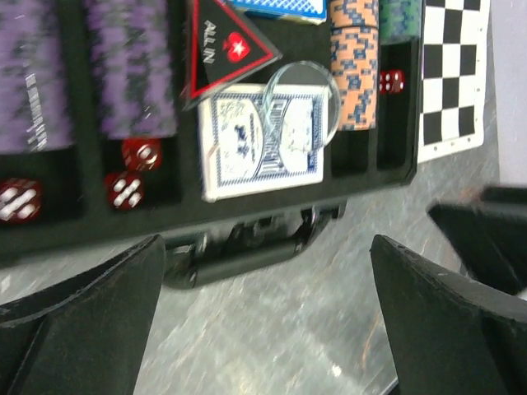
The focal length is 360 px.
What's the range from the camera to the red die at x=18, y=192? 16.9 centimeters
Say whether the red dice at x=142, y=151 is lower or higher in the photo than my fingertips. higher
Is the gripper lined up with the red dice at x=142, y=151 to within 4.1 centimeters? no
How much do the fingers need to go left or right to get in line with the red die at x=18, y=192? left: 11.9 centimeters
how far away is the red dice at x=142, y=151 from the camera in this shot 19.6 centimeters
